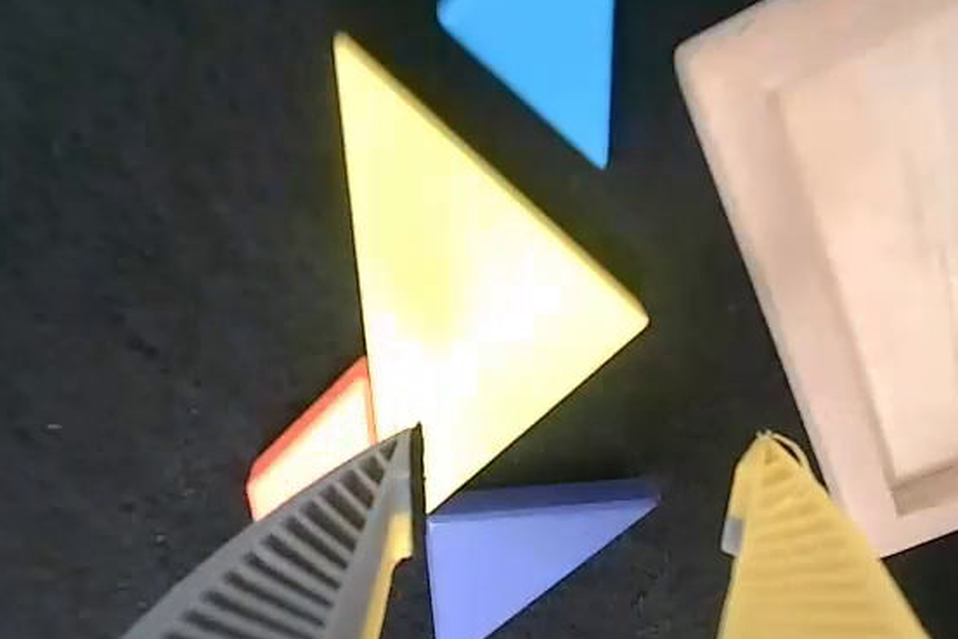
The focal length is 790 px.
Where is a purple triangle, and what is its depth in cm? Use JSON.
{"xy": [513, 551], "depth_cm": 15.6}
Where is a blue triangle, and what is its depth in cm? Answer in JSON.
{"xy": [539, 14], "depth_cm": 10.8}
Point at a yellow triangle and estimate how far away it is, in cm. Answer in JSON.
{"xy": [463, 309], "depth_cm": 13.2}
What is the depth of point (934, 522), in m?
0.16
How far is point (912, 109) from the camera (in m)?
0.12
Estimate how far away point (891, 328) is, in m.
0.14
